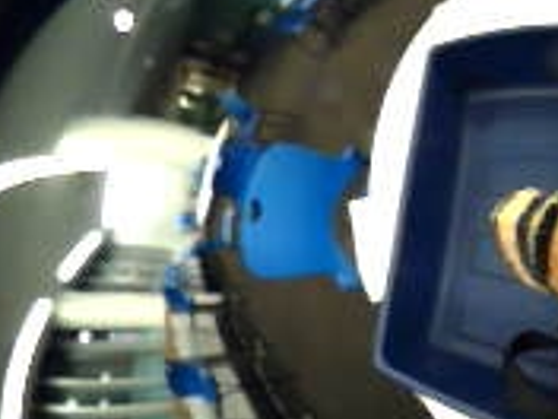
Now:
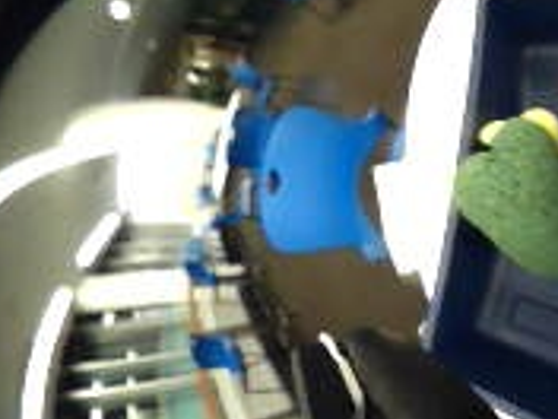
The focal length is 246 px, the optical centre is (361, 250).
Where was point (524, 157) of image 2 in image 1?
moved
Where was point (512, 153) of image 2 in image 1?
moved
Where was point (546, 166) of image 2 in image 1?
moved
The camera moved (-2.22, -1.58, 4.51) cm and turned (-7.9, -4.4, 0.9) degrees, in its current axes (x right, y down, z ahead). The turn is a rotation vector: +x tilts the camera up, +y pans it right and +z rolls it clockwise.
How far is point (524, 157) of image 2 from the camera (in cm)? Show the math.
Match in image 1: it moved, so can't triangulate
Estimated depth: about 13.6 cm
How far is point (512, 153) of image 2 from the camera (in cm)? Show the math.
Match in image 1: it moved, so can't triangulate
Estimated depth: about 14.1 cm
